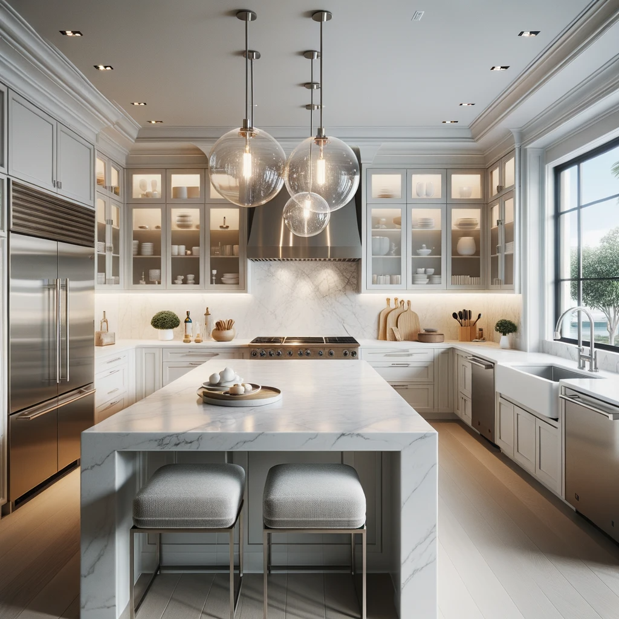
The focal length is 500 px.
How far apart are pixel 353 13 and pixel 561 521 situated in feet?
10.5

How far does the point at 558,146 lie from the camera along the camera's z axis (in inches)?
167

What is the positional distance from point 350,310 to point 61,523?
145 inches

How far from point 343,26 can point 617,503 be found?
10.00ft

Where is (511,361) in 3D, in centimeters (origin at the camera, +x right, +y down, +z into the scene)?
(163, 42, 402)

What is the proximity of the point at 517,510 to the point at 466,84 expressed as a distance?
10.1 feet

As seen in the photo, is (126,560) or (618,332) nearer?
(126,560)

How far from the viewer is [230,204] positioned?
5.34m

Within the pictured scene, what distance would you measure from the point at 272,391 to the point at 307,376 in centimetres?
67

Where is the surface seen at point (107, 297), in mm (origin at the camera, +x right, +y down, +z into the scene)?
(-2177, -134, 5387)

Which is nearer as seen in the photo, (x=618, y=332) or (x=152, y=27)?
(x=152, y=27)

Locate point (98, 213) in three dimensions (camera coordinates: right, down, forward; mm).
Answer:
(-1981, -904, 4676)

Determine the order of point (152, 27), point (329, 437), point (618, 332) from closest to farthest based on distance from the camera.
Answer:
point (329, 437) < point (152, 27) < point (618, 332)

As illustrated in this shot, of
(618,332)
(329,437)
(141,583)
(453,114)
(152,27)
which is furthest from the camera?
(453,114)

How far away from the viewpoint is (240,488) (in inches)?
79.7

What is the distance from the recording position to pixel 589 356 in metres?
3.42

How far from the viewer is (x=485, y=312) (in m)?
5.68

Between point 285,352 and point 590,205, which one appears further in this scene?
point 285,352

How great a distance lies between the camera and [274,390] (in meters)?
2.52

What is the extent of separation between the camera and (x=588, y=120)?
12.4ft

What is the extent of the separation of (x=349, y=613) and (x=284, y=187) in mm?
4371

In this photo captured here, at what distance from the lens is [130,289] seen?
17.7ft

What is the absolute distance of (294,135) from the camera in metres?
4.98
